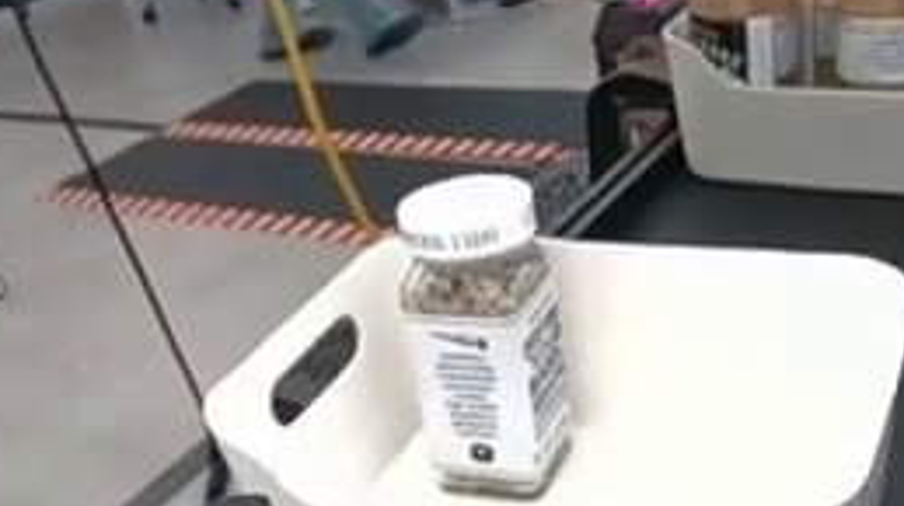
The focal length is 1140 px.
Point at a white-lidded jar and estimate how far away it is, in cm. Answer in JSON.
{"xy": [479, 298], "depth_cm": 37.6}
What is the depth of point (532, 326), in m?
0.38
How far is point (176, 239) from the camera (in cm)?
275.0
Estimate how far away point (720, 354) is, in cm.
38.3
